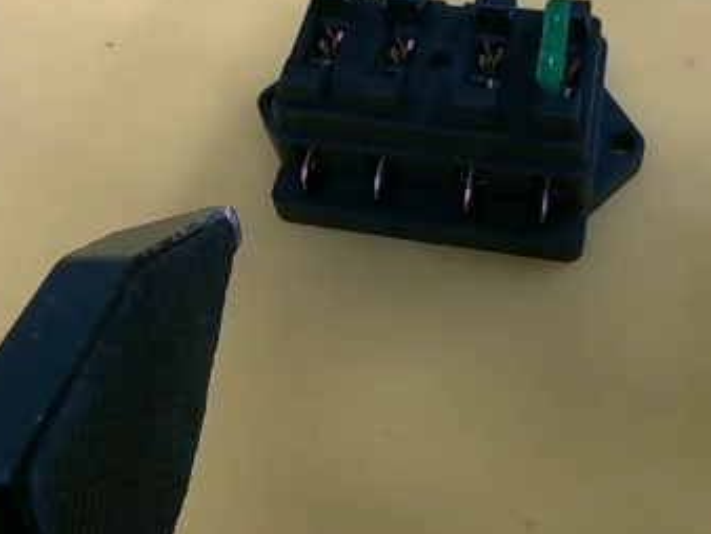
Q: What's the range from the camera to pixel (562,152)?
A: around 14.9 cm
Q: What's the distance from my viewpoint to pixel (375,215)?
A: around 16.8 cm
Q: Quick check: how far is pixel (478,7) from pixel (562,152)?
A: around 3.4 cm
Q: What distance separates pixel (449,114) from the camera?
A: around 15.2 cm
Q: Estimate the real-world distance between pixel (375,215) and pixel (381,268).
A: around 1.3 cm
